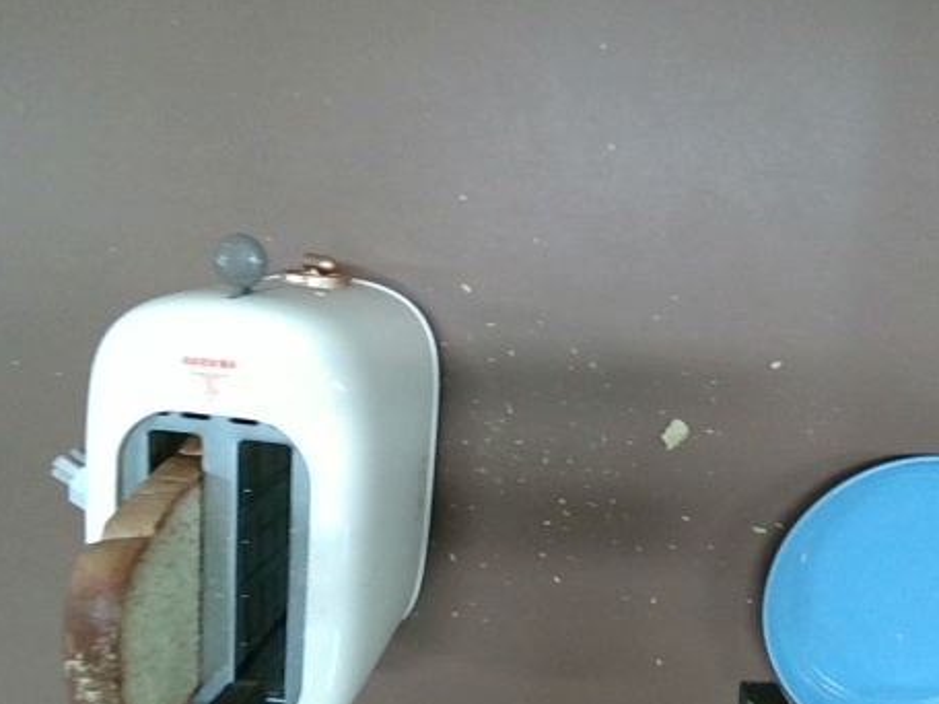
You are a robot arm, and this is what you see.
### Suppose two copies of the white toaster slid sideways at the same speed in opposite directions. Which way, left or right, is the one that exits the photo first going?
left

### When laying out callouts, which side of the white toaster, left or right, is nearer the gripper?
right

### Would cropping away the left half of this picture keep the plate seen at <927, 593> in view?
yes

